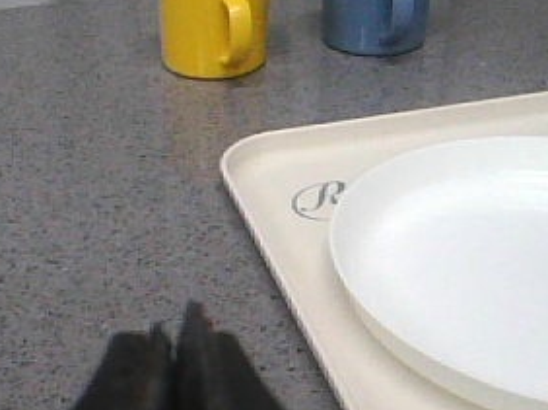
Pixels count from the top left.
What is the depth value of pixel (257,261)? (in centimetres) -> 41.6 cm
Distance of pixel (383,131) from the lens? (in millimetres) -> 510 mm
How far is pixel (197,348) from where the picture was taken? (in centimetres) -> 11.0 cm
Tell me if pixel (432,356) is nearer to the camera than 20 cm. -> nope
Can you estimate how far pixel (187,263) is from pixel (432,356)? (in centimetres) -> 12.3 cm
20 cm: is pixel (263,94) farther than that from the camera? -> yep
